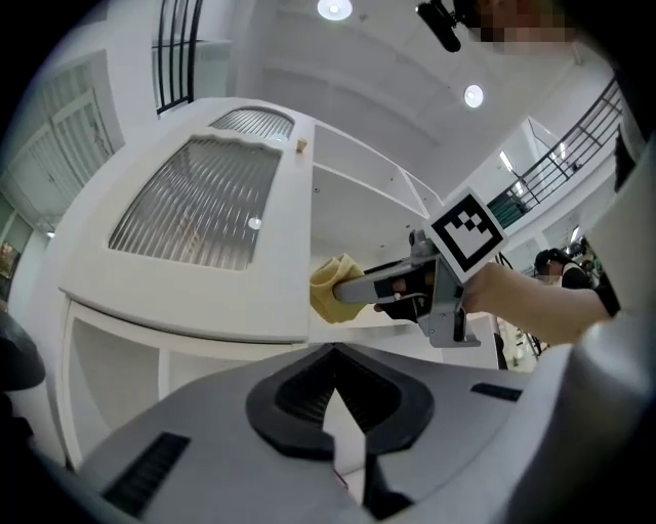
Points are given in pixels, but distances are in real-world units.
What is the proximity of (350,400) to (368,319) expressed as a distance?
42.1 cm

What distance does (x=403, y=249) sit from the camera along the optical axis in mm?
515

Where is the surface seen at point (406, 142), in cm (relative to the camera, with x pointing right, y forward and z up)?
(193.6, 311.0, 312.5)

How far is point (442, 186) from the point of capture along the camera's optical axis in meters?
3.808

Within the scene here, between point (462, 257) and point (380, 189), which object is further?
point (380, 189)

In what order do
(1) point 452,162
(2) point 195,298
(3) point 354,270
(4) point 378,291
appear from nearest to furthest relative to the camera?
(2) point 195,298, (4) point 378,291, (3) point 354,270, (1) point 452,162

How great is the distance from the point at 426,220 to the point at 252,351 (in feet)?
0.624

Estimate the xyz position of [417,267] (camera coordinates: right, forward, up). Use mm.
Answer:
(82, 135, -3)

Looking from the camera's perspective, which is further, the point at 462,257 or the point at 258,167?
the point at 258,167

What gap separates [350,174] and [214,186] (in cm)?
56.8

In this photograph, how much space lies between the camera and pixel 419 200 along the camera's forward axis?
19.27 inches

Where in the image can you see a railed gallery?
(574, 153)

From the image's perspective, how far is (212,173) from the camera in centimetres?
17.0

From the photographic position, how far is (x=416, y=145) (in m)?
3.150

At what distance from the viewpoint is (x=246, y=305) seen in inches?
4.79

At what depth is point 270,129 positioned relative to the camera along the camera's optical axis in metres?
0.275

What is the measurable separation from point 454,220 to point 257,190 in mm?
228

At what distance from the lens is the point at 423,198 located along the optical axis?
0.703m
